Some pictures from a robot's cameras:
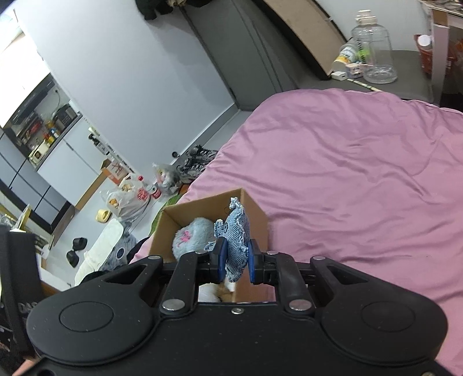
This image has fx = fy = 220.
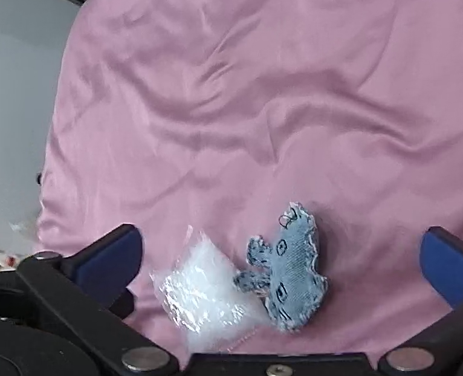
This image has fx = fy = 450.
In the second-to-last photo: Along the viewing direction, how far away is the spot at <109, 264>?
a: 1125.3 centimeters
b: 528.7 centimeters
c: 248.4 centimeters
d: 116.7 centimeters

d

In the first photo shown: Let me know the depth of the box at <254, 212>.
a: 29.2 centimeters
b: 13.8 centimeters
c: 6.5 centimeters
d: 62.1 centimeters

a

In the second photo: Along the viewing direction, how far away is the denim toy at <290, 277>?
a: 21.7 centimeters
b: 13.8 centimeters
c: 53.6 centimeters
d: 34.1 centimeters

a

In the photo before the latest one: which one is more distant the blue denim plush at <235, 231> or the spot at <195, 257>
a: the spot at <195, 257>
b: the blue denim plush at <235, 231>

b

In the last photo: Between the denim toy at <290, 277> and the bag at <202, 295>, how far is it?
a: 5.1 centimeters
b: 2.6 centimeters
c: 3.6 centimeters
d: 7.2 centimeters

d

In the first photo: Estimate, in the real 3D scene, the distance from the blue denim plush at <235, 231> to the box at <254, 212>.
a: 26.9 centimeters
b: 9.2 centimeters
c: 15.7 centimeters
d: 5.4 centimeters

c

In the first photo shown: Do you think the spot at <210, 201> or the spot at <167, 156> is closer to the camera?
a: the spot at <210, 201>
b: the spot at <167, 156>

a

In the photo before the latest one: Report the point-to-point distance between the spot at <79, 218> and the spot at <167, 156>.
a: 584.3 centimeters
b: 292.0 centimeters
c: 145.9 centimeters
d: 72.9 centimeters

c

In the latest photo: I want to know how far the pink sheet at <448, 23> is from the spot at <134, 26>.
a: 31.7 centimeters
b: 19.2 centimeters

a

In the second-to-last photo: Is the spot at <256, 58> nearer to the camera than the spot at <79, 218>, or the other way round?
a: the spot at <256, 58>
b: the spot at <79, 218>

a

